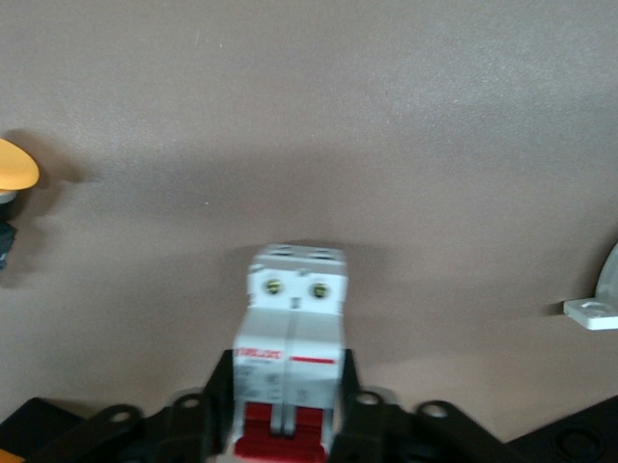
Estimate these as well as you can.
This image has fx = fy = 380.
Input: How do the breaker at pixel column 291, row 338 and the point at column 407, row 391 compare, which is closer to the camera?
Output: breaker at pixel column 291, row 338
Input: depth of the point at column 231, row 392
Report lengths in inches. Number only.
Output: 5.3
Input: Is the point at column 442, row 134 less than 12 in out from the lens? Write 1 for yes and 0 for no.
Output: 1
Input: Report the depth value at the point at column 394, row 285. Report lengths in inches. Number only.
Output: 7.1
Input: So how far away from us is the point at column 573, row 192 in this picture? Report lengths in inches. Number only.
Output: 6.5
